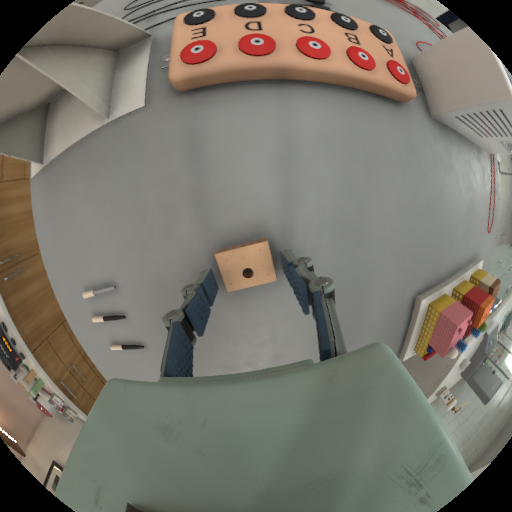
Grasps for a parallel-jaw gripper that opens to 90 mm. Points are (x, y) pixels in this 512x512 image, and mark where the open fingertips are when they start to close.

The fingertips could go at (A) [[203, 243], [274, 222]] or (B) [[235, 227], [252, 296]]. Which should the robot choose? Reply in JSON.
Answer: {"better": "B", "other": "misses"}

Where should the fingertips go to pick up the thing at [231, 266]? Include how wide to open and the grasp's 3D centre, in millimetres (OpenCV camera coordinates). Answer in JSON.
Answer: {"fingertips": [[212, 272], [281, 255]], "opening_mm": 76, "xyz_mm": [-10, 8, 200]}

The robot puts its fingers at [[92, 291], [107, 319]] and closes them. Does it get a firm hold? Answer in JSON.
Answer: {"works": false, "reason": "blocked"}

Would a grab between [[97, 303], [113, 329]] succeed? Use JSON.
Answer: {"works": true}

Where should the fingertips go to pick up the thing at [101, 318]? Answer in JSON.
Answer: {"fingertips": [[101, 303], [115, 329]]}

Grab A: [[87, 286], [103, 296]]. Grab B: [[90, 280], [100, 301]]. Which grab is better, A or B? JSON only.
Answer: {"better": "B", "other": "slips"}

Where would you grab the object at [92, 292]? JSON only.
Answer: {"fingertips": [[95, 281], [103, 299]]}

